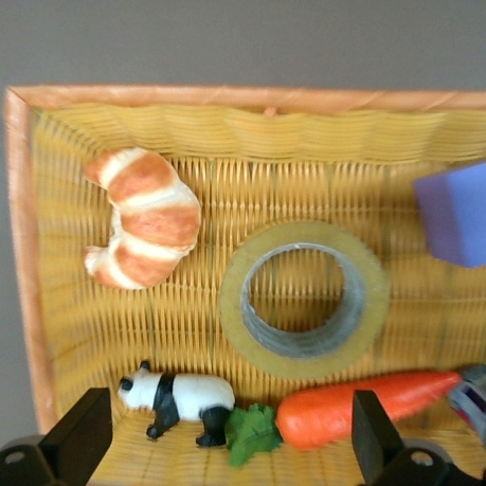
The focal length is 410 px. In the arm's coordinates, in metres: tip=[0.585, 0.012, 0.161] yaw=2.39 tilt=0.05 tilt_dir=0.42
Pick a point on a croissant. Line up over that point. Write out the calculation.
Croissant: pixel (156, 209)
Where the gripper would land: (245, 328)
Gap right in the image ≈ -0.057 m
Gap up in the image ≈ 0.082 m
Image right, in the arm's axes = (cos(yaw), sin(yaw)) = (cos(2.39), sin(2.39)) = (-0.731, 0.683)
Image up, in the arm's axes = (-sin(yaw), cos(yaw)) = (-0.683, -0.731)
Move = gap right * image right + gap up * image up = -0.057 * (-0.731, 0.683) + 0.082 * (-0.683, -0.731) = (-0.014, -0.099) m
Goal = tip + move = (0.585, 0.012) + (-0.014, -0.099) = (0.571, -0.087) m
Distance to move = sqrt((-0.014)^2 + (-0.099)^2) = 0.100 m
Lined up before the move (within 0.02 m)? 0.100 >= 0.02, so no
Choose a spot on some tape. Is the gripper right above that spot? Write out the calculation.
Tape: pixel (319, 352)
Where the gripper would land: (245, 328)
Gap right in the image ≈ 0.052 m
Gap up in the image ≈ -0.022 m
Image right, in the arm's axes = (cos(yaw), sin(yaw)) = (cos(2.39), sin(2.39)) = (-0.731, 0.683)
Image up, in the arm's axes = (-sin(yaw), cos(yaw)) = (-0.683, -0.731)
Move = gap right * image right + gap up * image up = 0.052 * (-0.731, 0.683) + (-0.022) * (-0.683, -0.731) = (-0.023, 0.052) m
Goal = tip + move = (0.585, 0.012) + (-0.023, 0.052) = (0.562, 0.064) m
Distance to move = sqrt((-0.023)^2 + 0.052^2) = 0.057 m
Lined up (within 0.02 m)? 0.057 >= 0.02, so no
